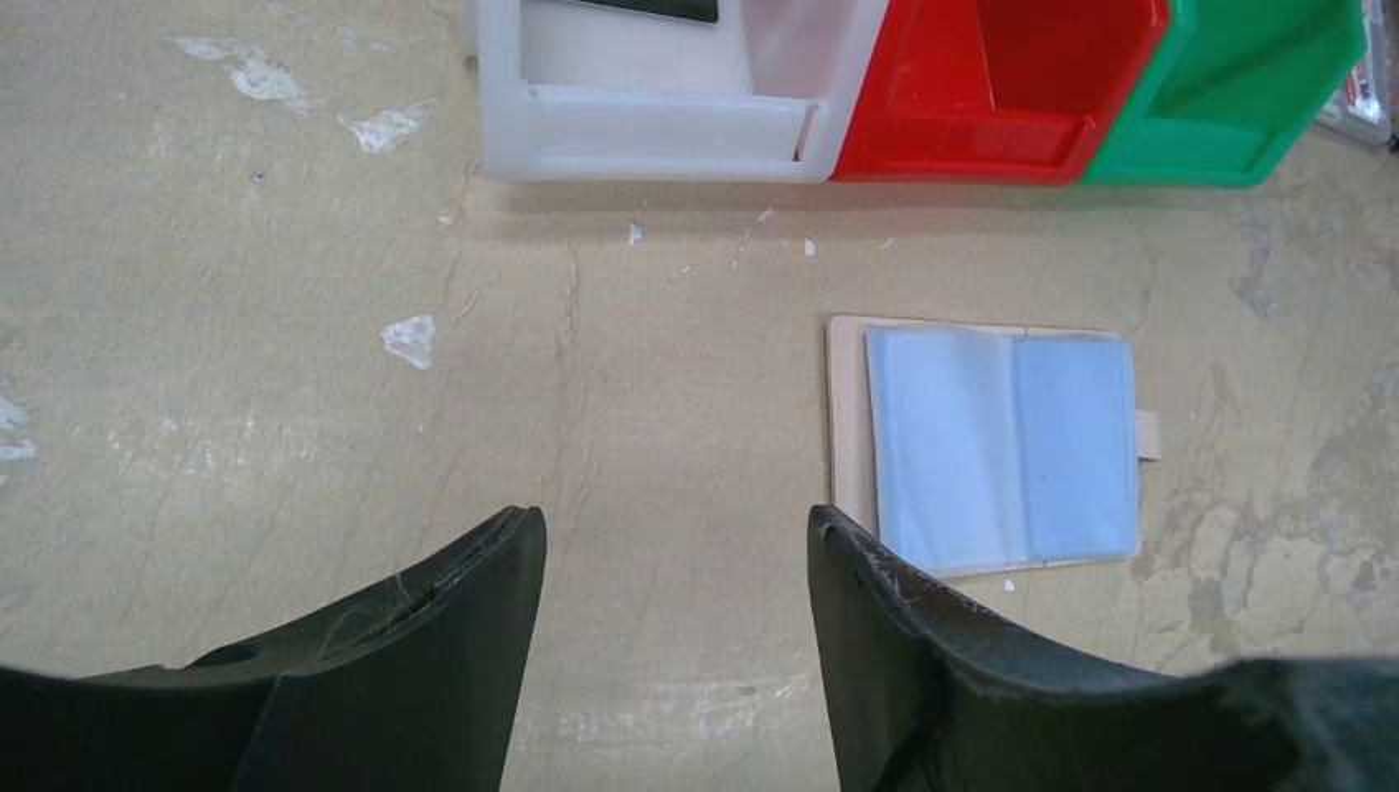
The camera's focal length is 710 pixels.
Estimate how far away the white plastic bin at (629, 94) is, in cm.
22.2
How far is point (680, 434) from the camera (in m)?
0.253
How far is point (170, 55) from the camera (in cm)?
20.9
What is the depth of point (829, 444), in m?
0.274
